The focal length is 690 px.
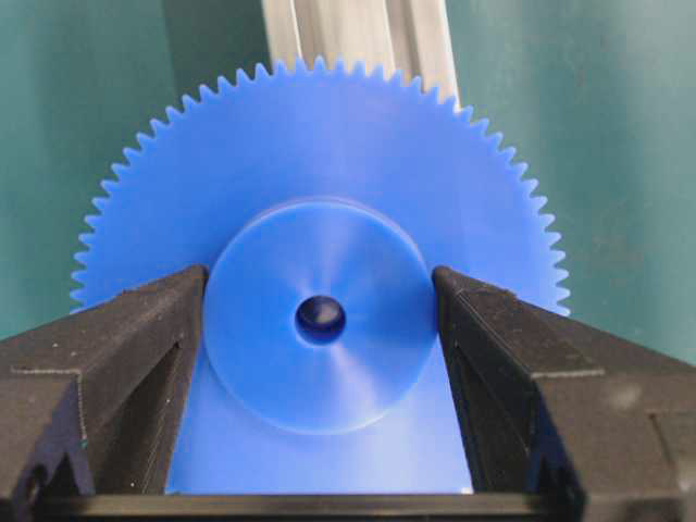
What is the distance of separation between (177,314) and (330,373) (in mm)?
41

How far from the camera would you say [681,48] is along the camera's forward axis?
0.739ft

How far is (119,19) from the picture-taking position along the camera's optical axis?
25.8 centimetres

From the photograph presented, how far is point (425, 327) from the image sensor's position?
6.14 inches

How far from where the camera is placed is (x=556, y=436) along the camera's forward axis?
0.084 metres

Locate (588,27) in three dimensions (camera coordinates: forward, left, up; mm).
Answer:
(230, -85, 76)

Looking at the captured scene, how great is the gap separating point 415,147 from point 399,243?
0.026 meters

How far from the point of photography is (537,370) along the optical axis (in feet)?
0.321

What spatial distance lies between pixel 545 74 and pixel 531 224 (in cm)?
9.2

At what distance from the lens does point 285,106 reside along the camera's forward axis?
0.164m

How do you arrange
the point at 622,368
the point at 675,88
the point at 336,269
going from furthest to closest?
the point at 675,88, the point at 336,269, the point at 622,368

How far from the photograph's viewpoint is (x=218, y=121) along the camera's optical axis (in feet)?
0.542

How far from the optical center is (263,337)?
0.158m

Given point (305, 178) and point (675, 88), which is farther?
point (675, 88)

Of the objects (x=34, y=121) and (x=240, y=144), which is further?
(x=34, y=121)

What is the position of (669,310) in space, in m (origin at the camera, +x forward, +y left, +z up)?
(0.228, -0.110, -0.018)

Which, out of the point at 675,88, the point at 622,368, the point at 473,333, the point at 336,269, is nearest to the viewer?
the point at 622,368

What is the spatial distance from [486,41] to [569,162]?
5.0cm

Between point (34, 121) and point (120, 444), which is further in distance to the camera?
point (34, 121)

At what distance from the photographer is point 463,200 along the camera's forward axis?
0.164m

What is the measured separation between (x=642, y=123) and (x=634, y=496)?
0.605ft

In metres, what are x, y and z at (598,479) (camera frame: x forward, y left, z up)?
(0.074, -0.028, -0.024)

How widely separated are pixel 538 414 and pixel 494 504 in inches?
0.65
